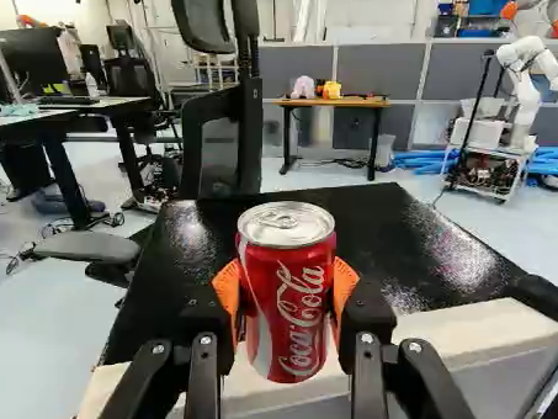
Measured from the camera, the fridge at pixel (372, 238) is 0.43 meters away.
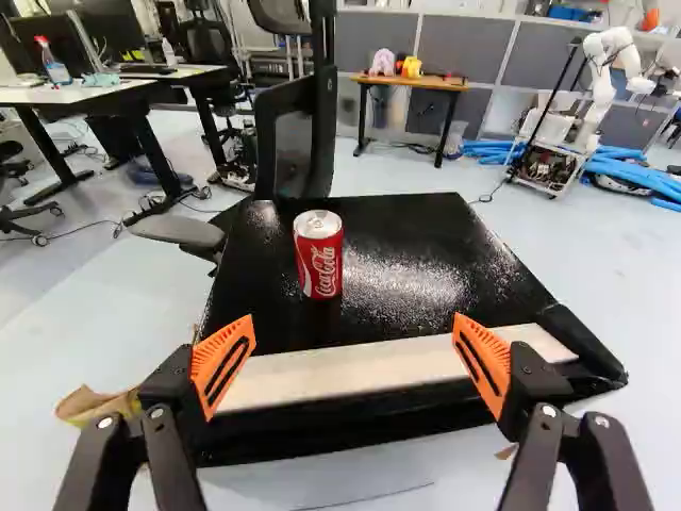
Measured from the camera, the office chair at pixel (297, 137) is 0.64 meters away.
